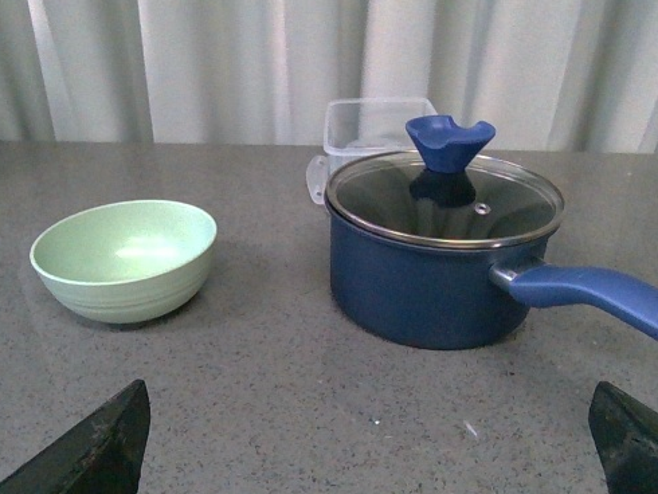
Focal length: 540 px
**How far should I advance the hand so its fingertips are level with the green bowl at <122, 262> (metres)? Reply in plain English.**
Counting only the direction the gripper points, the green bowl at <122, 262> is ahead of the jaw tips by 0.319 m.

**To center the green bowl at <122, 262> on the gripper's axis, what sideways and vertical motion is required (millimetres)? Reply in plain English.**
To center the green bowl at <122, 262> on the tool axis, the gripper moves 172 mm to the left and 147 mm down.

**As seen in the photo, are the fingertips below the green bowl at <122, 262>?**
Yes.

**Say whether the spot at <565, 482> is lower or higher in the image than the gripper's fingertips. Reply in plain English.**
In the image, the spot at <565, 482> appears lower than the gripper's fingertips.

